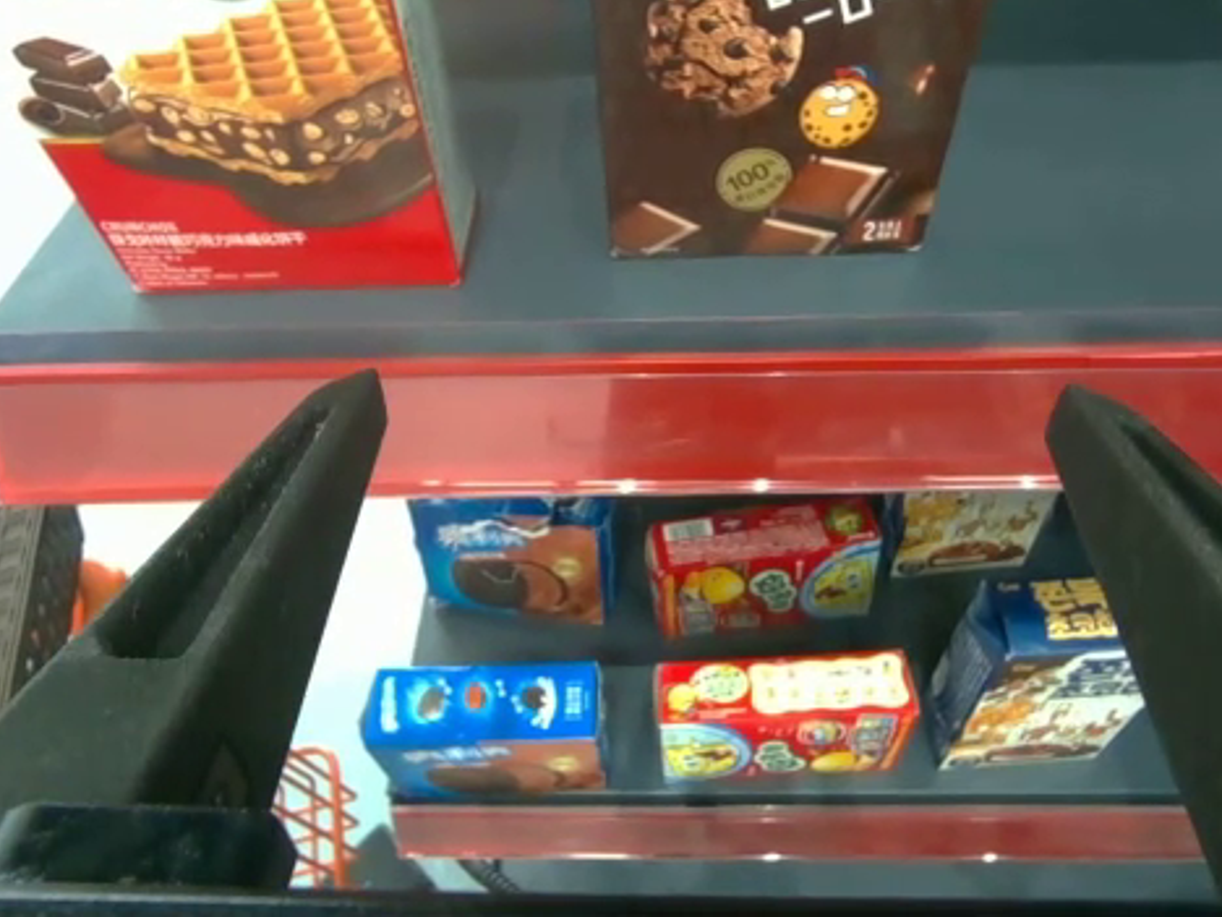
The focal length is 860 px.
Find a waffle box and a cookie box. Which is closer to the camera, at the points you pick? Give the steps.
Waffle box: pixel (233, 97), depth ≈ 19.7 cm
Cookie box: pixel (761, 717), depth ≈ 49.0 cm
Compare the depths: 19.7 < 49.0
Closer to the camera: waffle box
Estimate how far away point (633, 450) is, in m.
0.234
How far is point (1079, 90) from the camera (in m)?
0.296
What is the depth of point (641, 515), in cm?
61.5
